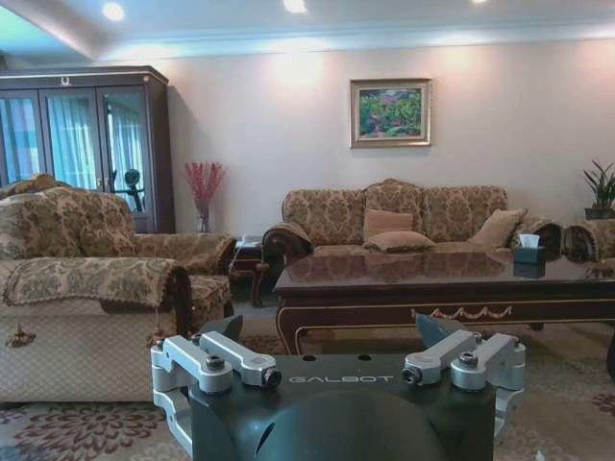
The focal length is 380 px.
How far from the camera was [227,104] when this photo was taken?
12.391ft

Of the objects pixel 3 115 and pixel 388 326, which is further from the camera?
pixel 3 115

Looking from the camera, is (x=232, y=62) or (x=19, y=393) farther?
(x=232, y=62)

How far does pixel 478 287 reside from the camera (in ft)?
5.54

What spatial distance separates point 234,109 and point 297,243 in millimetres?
1691

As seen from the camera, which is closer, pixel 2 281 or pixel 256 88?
pixel 2 281

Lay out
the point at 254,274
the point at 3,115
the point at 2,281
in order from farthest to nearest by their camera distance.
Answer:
the point at 3,115, the point at 254,274, the point at 2,281

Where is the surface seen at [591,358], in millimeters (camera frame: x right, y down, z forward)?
(1526, 662, 2032)

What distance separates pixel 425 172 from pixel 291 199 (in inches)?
54.16

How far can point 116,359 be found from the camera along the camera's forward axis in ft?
5.31

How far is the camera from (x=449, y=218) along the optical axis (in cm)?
348.0

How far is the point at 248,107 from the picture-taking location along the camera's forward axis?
3775mm

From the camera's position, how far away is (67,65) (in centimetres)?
382.3

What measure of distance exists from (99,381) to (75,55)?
339.9 centimetres

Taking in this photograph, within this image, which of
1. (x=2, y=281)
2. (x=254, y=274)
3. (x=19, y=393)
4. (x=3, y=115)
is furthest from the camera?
(x=3, y=115)

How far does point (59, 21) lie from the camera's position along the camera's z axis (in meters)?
3.24

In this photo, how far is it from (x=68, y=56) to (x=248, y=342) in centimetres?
337.1

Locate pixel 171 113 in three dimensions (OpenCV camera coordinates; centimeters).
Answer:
(-138.6, -123.6, 379.8)

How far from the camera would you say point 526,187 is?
376.7 cm

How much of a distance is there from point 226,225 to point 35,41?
7.602 feet

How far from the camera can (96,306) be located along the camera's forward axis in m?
1.46

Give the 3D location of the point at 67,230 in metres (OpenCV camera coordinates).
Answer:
(-1.159, -0.031, 1.805)

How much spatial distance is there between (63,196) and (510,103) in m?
3.85
